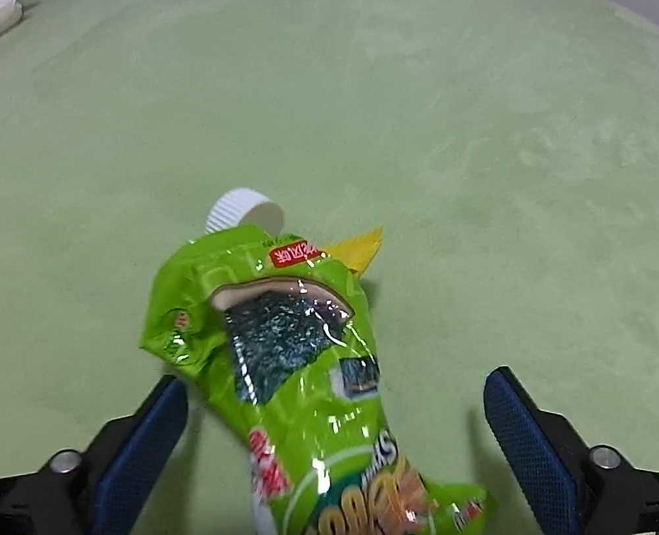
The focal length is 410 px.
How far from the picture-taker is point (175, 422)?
103 millimetres

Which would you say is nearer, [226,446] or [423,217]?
[226,446]

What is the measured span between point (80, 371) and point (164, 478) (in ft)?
0.188

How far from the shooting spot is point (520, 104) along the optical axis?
10.53 inches

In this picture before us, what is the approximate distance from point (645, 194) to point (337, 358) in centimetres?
24.9

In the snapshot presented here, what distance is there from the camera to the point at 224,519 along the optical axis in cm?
10.6

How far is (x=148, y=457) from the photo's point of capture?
0.278 feet

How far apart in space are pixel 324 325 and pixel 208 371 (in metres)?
0.038

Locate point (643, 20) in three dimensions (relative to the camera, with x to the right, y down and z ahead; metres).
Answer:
(0.824, -0.656, 0.670)

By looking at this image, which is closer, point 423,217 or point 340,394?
point 340,394

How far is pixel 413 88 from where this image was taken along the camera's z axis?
0.271 m

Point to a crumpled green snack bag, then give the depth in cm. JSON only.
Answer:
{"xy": [319, 405], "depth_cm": 9.3}

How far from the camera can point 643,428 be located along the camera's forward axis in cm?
11.8

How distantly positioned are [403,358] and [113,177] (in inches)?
7.36

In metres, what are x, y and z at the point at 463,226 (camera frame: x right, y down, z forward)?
(0.064, -0.019, 0.184)

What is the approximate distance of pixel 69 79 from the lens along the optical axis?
1.032ft

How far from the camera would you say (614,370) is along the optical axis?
0.136 meters

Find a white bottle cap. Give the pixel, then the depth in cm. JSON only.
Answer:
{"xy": [242, 211], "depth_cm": 14.3}

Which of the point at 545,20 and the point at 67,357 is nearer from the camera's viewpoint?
the point at 67,357
